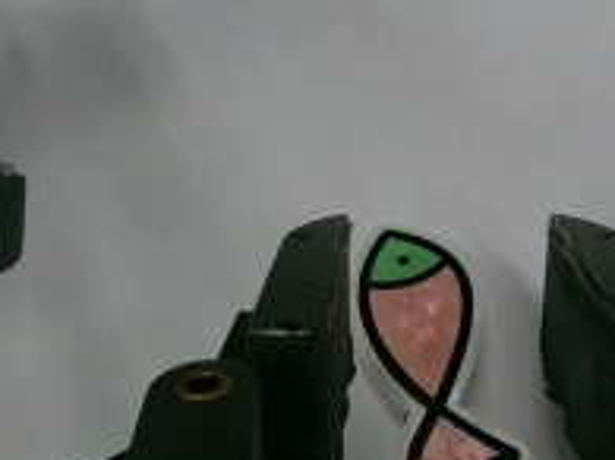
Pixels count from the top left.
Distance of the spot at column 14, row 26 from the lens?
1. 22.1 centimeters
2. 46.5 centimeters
1
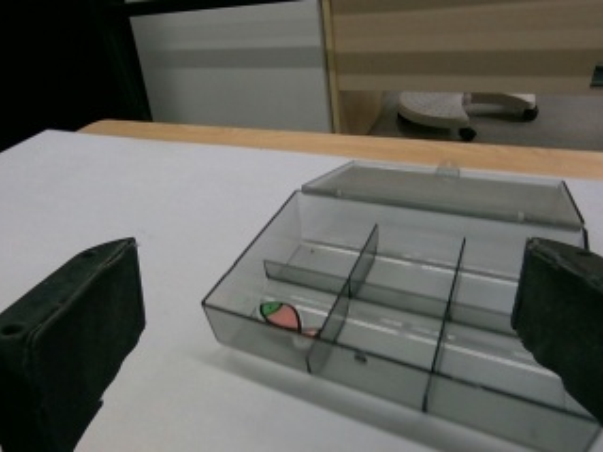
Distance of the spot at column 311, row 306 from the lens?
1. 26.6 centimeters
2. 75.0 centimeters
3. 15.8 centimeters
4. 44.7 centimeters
1
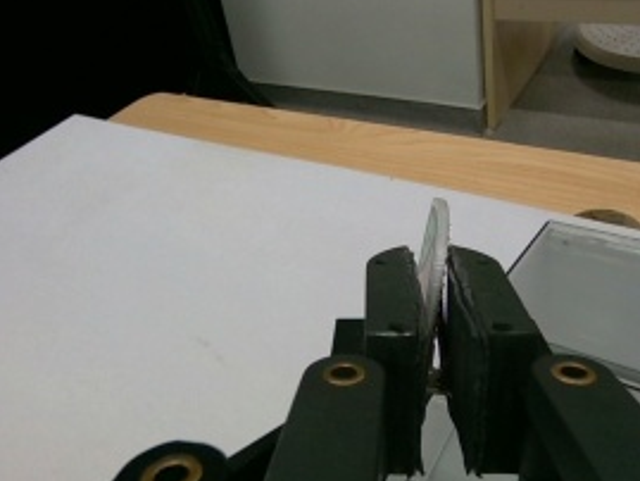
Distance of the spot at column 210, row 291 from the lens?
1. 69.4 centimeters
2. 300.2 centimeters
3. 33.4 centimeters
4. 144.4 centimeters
3
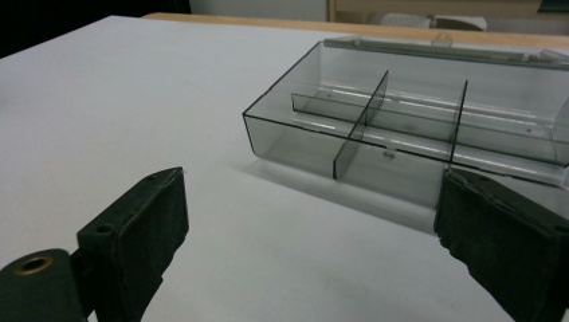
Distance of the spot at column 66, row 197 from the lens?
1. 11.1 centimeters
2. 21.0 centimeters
2
